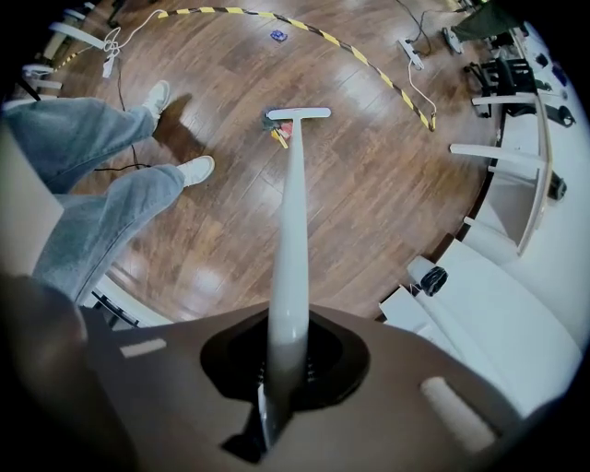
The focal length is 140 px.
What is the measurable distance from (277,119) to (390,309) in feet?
5.382

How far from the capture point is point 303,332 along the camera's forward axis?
74 millimetres

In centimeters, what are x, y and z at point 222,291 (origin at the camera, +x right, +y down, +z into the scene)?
(-47.2, 40.5, 85.2)

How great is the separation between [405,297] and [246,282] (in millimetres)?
1355

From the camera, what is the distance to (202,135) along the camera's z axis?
0.476 m

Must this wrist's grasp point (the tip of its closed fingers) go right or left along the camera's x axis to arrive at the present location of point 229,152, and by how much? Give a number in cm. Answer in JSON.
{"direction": "left", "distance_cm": 26.7}

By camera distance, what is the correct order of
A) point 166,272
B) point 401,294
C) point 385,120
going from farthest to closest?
point 401,294 → point 166,272 → point 385,120

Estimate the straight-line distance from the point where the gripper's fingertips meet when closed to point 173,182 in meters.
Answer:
0.596

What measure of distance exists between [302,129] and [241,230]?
22.15 inches

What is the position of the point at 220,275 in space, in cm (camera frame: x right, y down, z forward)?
(-44.2, 26.5, 79.2)

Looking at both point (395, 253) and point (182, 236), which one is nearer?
point (182, 236)

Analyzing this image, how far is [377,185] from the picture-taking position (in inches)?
26.50

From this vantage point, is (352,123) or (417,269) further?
(417,269)

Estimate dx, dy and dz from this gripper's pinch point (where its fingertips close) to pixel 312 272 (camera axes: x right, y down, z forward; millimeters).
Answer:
(135, 202, 758)

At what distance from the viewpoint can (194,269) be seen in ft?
2.478

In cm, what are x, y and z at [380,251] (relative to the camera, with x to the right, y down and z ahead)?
(61.6, 13.1, 87.4)

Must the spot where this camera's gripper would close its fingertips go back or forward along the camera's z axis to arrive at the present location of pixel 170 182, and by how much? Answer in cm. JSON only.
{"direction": "forward", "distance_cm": 30.0}

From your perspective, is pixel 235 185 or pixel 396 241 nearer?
pixel 235 185

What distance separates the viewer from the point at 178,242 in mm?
670

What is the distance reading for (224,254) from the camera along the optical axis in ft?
2.416

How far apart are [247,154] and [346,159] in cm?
45.6

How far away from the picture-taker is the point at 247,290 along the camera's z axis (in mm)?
870

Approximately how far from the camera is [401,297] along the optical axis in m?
1.024

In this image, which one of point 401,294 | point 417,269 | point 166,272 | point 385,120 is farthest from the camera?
point 401,294

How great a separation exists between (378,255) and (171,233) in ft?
4.326

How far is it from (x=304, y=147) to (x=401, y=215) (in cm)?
74.4

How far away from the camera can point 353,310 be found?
1.146 meters
